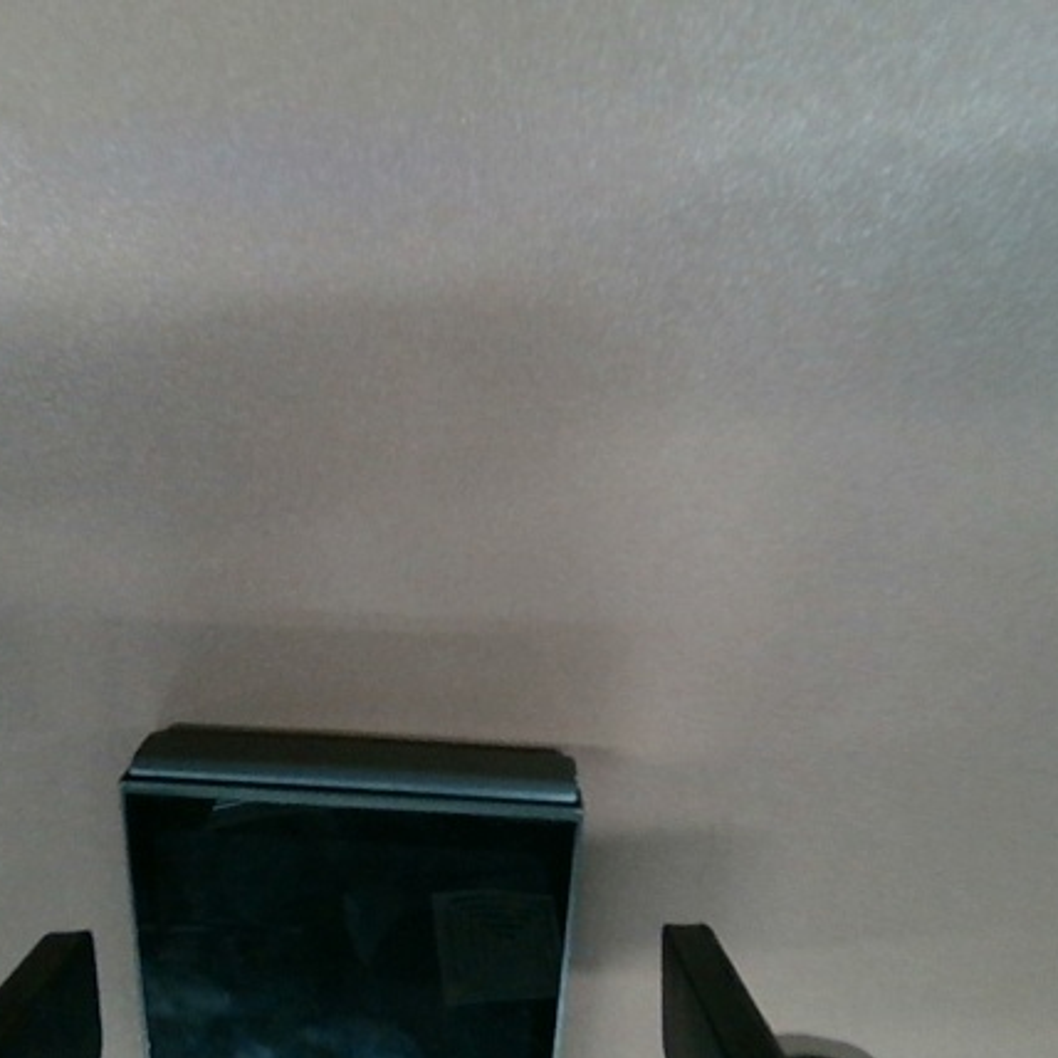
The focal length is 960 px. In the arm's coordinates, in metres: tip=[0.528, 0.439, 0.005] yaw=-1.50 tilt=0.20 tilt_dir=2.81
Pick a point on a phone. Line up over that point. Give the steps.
Phone: pixel (352, 901)
Spot straight below the gripper: (380, 945)
Gap right in the image ≈ -0.002 m
Gap up in the image ≈ 0.017 m
Image right, in the arm's axes = (cos(yaw), sin(yaw)) = (cos(-1.50), sin(-1.50)) = (0.071, -0.997)
Image up, in the arm's axes = (-sin(yaw), cos(yaw)) = (0.997, 0.071)
Move = gap right * image right + gap up * image up = -0.002 * (0.071, -0.997) + 0.017 * (0.997, 0.071) = (0.017, 0.003) m
Goal = tip + move = (0.528, 0.439) + (0.017, 0.003) = (0.545, 0.442) m
Length of the move = sqrt(0.017^2 + 0.003^2) = 0.017 m
Lined up already (within 0.02 m)? 0.017 < 0.02, so yes
